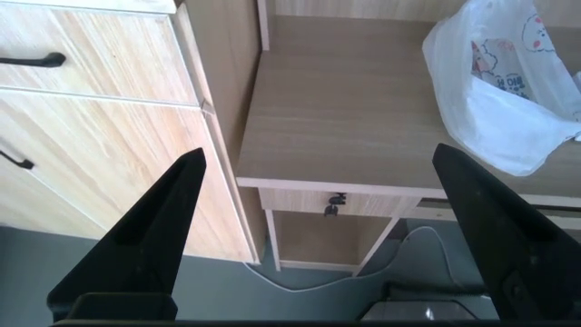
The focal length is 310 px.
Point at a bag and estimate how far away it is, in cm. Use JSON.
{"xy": [508, 100], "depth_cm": 38.1}
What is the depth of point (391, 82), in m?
0.59
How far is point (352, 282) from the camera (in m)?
1.04
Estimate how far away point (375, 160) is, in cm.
48.6
